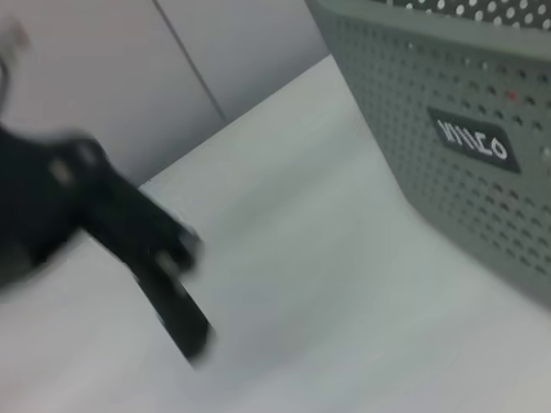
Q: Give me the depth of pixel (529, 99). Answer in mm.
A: 267mm
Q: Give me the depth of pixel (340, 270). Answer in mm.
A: 471mm
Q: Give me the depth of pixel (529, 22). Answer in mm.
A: 508mm
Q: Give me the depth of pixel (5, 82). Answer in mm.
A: 669mm
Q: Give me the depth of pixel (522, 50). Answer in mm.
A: 238mm
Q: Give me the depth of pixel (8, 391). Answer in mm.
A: 552mm
